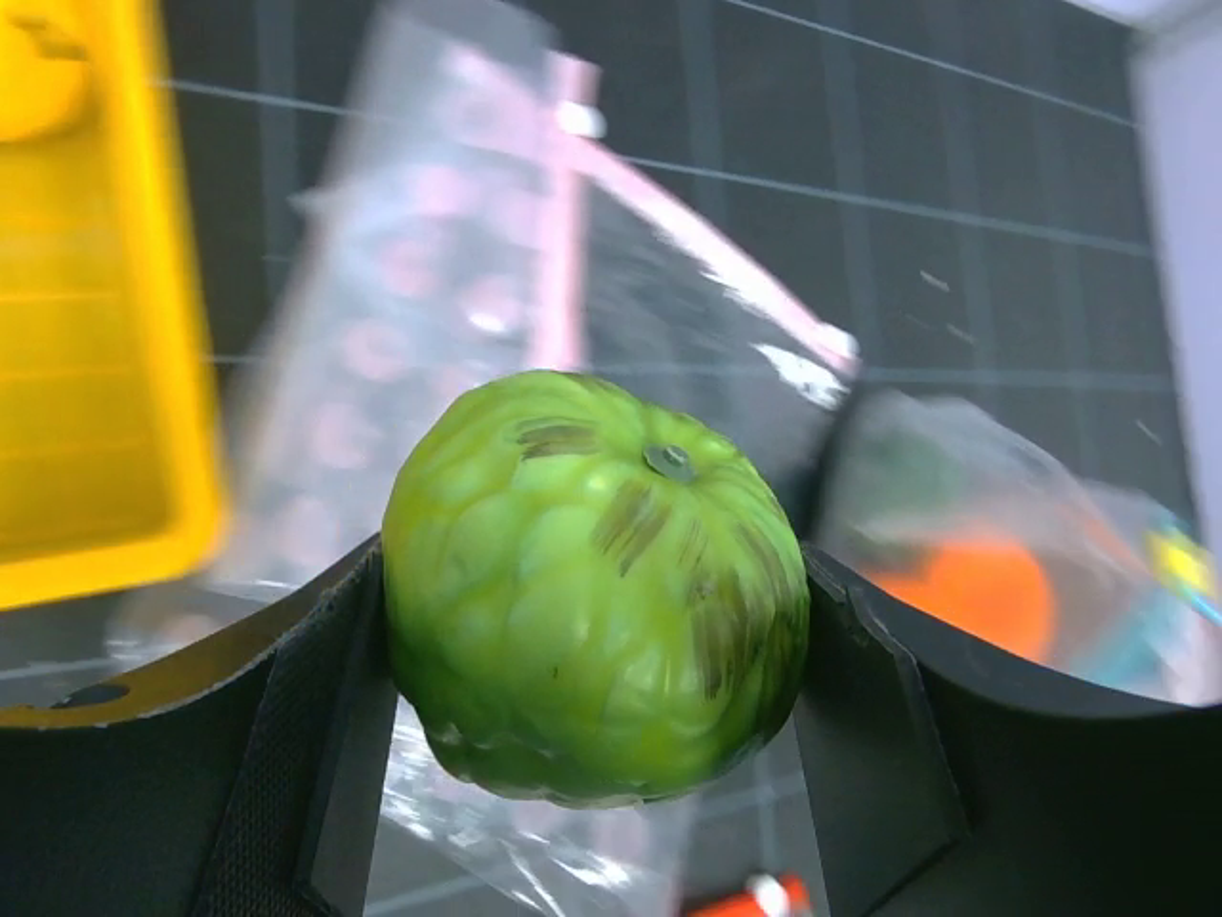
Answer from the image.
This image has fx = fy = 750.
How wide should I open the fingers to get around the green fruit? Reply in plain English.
Best guess: 0.063 meters.

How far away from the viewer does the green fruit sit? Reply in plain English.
Roughly 0.096 meters from the viewpoint.

